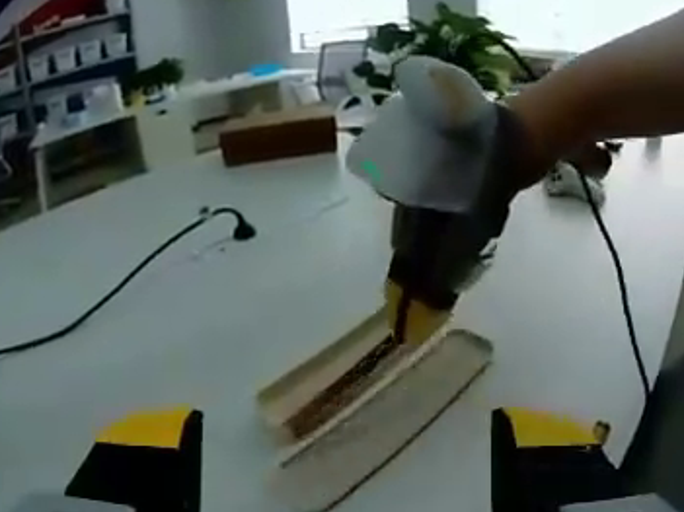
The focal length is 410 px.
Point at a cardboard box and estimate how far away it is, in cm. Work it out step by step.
Pixel: (266, 137)
Edge pixels: (221, 143), (335, 126)
Size in the image = sqrt((335 - 221)^2 + (143 - 126)^2) = 115 px
Physical size: about 29.3 cm
Distance = focal length * physical size / size in the image = 410 * 29.3 / 115 = 104.5 cm
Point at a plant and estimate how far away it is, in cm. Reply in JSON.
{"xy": [464, 39], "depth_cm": 94.8}
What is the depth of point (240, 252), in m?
0.615
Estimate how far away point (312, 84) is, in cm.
328.3
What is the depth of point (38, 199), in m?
3.446
